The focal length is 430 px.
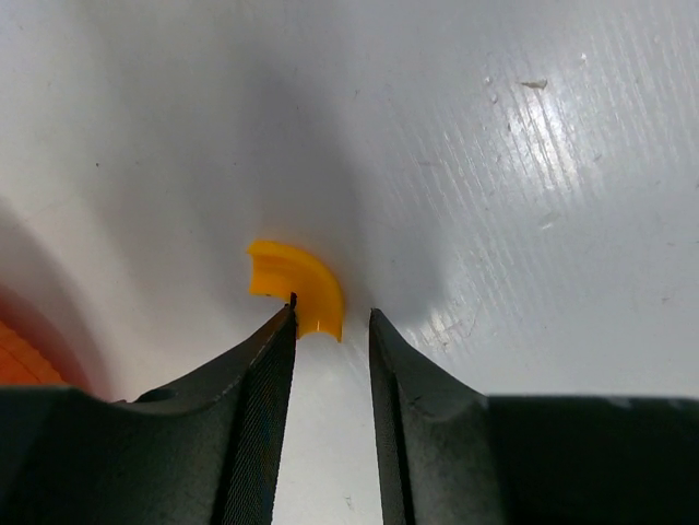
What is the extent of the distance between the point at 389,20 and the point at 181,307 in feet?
0.38

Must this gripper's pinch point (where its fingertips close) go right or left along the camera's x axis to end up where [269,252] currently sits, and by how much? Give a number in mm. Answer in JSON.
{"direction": "left", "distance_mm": 20}

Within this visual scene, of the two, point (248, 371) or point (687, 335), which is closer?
point (248, 371)

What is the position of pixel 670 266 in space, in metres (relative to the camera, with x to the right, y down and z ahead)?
(0.103, 0.000, 0.135)

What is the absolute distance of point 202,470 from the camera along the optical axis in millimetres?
62

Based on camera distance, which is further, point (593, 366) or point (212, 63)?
point (593, 366)

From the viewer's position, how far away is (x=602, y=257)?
0.445 feet

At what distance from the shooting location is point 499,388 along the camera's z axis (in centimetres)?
15.9

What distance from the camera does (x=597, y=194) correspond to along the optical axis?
128mm

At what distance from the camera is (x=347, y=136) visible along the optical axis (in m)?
0.13

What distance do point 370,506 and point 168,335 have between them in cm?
11.7

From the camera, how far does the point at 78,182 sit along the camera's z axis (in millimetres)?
139

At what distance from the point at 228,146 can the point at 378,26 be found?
0.06 meters

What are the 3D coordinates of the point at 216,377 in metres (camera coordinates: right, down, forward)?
(-0.026, 0.023, 0.085)

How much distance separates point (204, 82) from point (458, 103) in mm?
74

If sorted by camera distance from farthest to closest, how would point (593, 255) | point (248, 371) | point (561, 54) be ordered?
1. point (593, 255)
2. point (561, 54)
3. point (248, 371)

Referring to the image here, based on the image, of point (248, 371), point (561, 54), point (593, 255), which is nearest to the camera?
point (248, 371)

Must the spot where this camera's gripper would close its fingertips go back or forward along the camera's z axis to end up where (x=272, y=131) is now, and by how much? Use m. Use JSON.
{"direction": "back", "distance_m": 0.021}

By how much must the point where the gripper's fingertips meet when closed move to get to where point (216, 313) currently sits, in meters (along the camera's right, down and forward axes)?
(-0.042, 0.000, 0.006)

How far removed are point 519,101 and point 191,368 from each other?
0.15 meters

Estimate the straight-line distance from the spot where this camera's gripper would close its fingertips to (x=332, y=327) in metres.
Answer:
0.004

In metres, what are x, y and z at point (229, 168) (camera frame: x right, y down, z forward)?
(-0.037, -0.030, 0.134)

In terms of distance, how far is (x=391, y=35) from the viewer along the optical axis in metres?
0.12

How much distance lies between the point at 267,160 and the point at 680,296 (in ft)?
0.46

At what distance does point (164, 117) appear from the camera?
12.9 cm

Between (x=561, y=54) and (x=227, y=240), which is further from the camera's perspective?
(x=227, y=240)

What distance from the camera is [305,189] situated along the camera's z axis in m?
0.14
